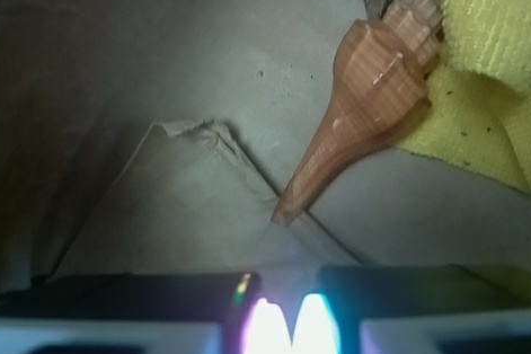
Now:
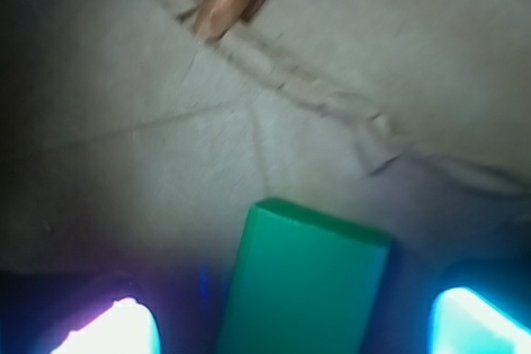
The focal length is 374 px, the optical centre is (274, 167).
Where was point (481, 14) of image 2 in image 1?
[478, 217]
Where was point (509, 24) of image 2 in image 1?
[497, 226]
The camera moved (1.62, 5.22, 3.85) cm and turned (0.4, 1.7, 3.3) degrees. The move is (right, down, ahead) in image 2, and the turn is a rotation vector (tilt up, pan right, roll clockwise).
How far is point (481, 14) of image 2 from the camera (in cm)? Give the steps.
Match in image 1: (478, 217)
Lens distortion: too large to triangulate
Estimated depth ≈ 8.8 cm
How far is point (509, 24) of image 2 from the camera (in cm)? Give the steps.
Match in image 1: (497, 226)
Lens distortion: too large to triangulate
Estimated depth ≈ 8.8 cm
